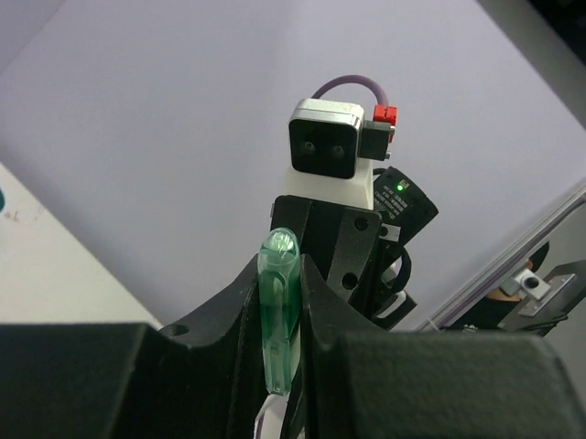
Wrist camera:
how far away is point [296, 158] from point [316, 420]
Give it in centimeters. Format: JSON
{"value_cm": 17.4}
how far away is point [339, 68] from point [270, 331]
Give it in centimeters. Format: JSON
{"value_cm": 71.1}
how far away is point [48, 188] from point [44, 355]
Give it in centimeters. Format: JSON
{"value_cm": 92.2}
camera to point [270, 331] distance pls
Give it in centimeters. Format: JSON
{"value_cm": 12.5}
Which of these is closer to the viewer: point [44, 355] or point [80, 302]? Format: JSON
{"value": "point [44, 355]"}
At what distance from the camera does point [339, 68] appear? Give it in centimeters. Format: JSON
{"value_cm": 73.4}
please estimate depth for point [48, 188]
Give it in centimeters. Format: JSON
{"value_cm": 78.2}
